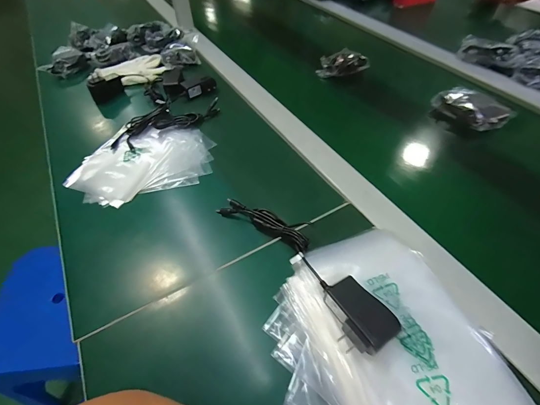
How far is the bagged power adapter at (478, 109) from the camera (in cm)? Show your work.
Edges: (436, 94), (505, 124)
Physical size ≈ 14.0 cm
Size in the image = √((505 − 436)² + (124 − 94)²) = 75 px
Focal length ≈ 310 px
Depth = focal length × physical size / size in the image = 310 × 14.0 / 75 = 57.9 cm
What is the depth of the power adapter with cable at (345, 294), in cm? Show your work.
Edges: (232, 199), (384, 346)
Physical size ≈ 27.1 cm
Size in the image = √((384 − 232)² + (346 − 199)²) = 211 px
Depth = focal length × physical size / size in the image = 310 × 27.1 / 211 = 39.8 cm
